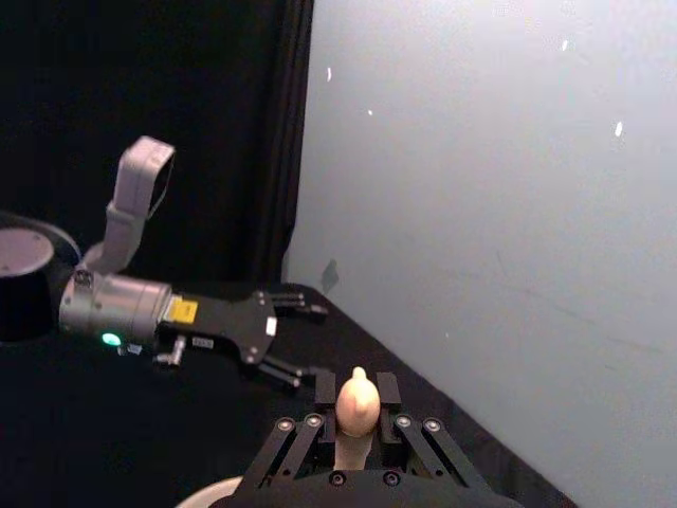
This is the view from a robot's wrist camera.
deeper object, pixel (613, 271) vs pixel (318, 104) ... pixel (318, 104)
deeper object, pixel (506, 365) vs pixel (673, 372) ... pixel (506, 365)
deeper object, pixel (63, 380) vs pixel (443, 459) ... pixel (63, 380)
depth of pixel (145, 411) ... 44.1 centimeters
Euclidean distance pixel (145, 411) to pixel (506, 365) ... 40.9 centimeters
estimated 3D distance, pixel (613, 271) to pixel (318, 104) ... 69.6 centimeters
